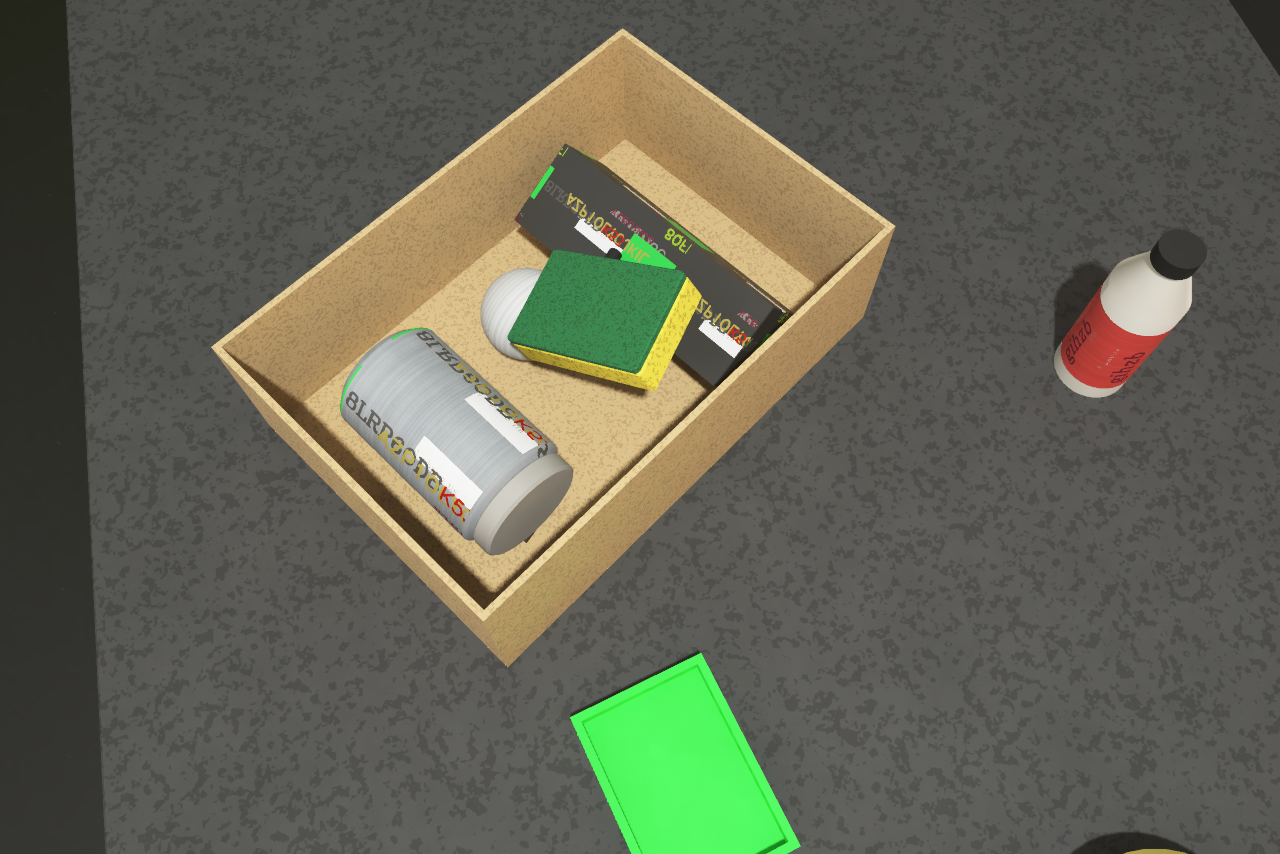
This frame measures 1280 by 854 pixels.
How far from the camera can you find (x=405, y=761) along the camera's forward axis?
0.701 m

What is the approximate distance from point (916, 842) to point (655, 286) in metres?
0.388

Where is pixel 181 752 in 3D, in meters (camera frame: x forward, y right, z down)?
(0.704, -0.300, 0.213)

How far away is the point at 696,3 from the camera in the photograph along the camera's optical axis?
3.219 feet

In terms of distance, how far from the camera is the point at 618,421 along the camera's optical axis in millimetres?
800

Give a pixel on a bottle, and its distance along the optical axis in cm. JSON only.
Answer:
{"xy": [1130, 315], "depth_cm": 71.4}

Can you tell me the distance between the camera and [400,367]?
0.675 metres

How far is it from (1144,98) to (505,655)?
0.719m

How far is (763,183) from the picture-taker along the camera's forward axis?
2.641 feet

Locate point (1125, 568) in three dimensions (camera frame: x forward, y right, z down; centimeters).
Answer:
(75.4, 34.0, 9.9)

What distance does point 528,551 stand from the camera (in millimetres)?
758

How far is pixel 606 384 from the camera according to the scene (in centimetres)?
81.3

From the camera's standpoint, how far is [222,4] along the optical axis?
983mm

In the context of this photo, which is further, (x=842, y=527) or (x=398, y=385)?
(x=842, y=527)

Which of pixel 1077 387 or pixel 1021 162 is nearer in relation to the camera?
pixel 1077 387

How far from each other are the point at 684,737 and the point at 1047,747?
0.237 metres

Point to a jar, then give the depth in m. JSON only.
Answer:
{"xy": [455, 439], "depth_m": 0.658}

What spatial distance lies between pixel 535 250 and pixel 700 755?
0.411m
